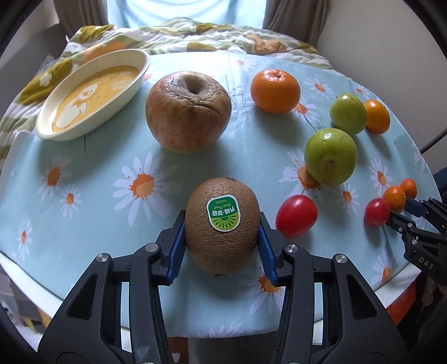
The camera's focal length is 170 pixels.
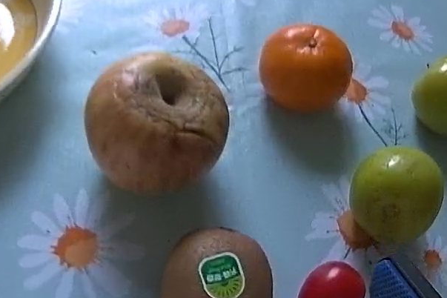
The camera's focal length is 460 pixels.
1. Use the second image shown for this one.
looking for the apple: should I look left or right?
Left
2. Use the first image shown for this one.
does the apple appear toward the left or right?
Right
